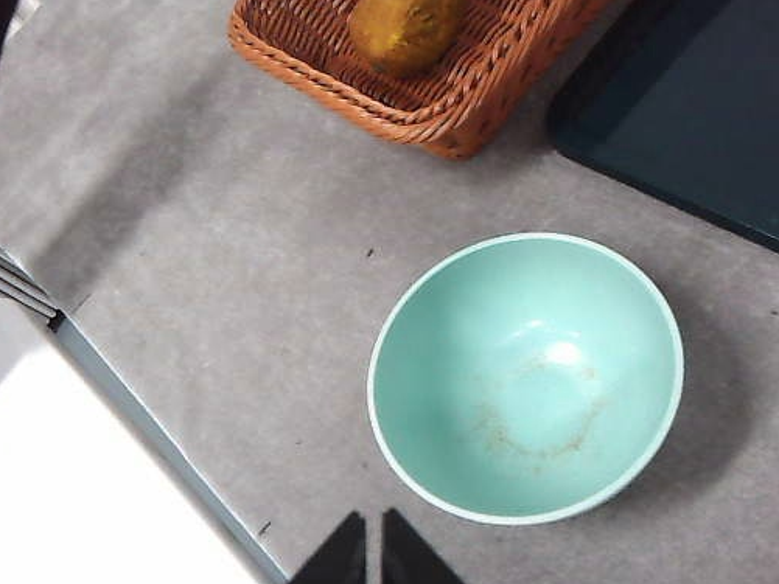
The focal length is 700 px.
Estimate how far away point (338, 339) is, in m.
0.373
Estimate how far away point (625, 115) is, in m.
0.350
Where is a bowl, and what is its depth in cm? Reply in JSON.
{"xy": [524, 375], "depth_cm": 32.2}
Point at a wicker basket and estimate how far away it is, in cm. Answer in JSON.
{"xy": [448, 111], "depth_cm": 32.4}
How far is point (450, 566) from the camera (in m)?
0.304
